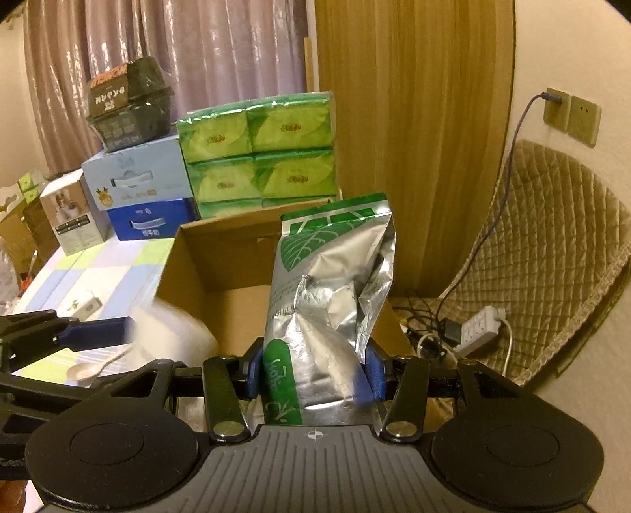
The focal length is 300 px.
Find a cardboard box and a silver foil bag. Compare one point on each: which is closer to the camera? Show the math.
Cardboard box: at (150, 171), depth ≈ 47.9 cm
Silver foil bag: at (331, 280), depth ≈ 12.6 cm
Depths: 12.6 < 47.9
Closer to the camera: silver foil bag
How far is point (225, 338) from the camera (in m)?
0.38
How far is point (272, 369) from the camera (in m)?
0.10
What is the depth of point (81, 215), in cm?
52.8
